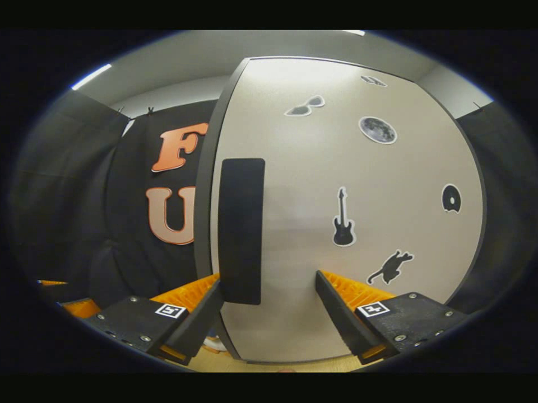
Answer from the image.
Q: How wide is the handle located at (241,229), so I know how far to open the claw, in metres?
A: 0.032 m, roughly.
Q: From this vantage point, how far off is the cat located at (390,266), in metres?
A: It's about 0.159 m away.
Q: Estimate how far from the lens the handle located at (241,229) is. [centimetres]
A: Roughly 12.5 cm.
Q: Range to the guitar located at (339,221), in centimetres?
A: Estimated at 16.7 cm.
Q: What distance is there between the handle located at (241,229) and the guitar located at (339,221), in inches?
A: They're about 3.9 in apart.
